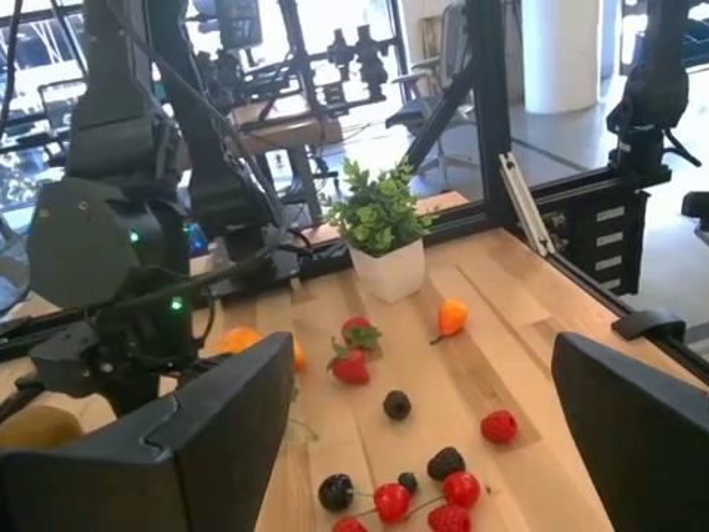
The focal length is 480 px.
For an observer opposite the camera and looking at it, does the round red fruit at pixel 463,486 appear to the left of the small dark round berry at pixel 334,492? Answer: Yes.
A guess about which side of the small dark round berry at pixel 334,492 the round red fruit at pixel 463,486 is on turned out correct. Which side was guessed, right or left? Answer: Right.
